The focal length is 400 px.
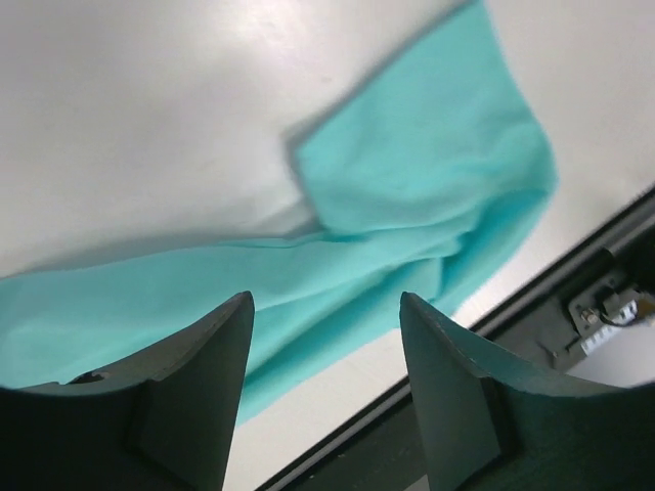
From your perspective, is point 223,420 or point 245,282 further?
point 245,282

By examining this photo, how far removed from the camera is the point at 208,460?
94 millimetres

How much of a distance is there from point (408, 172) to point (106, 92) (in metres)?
0.179

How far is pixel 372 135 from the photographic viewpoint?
24.7cm

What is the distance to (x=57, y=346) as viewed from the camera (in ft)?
0.774

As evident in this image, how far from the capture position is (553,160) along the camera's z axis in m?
0.293

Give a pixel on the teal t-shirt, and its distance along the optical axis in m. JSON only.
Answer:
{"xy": [410, 205], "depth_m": 0.278}

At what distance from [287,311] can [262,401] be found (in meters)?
0.076

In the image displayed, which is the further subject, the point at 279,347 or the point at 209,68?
the point at 279,347

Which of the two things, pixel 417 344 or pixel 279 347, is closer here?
pixel 417 344

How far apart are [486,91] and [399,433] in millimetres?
339

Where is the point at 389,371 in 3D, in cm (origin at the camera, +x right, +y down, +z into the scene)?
(5.4, 11.0, 36.9)

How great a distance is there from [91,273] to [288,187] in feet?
0.401

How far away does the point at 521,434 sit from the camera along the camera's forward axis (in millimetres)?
55

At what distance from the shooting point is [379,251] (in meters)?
0.271

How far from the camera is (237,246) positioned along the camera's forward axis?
249mm

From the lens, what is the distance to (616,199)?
1.131ft

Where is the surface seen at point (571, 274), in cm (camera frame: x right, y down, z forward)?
(22.9, 2.2, 38.0)
